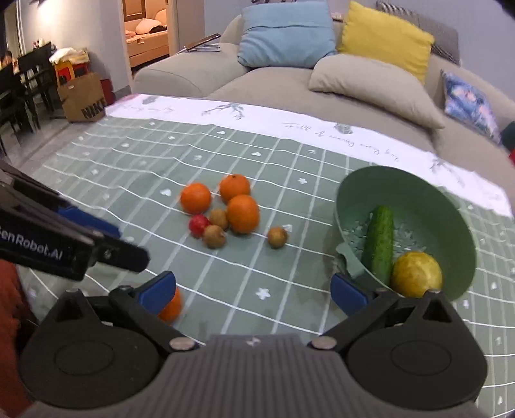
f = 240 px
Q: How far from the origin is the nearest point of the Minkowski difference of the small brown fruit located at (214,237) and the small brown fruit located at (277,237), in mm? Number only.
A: 50
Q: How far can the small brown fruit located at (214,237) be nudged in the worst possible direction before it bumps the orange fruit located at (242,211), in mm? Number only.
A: 12
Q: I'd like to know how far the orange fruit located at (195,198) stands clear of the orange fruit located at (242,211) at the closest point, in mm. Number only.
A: 37
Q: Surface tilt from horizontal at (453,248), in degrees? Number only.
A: 79
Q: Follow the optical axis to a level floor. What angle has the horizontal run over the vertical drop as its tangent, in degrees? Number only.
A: 44
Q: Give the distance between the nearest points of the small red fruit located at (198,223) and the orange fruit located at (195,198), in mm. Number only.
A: 18
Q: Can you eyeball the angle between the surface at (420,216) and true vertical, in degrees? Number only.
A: 17
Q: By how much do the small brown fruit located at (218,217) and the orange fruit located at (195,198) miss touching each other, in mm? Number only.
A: 19
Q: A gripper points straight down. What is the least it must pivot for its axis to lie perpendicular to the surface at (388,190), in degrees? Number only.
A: 73
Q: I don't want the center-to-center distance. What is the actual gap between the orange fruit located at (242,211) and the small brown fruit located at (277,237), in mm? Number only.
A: 15
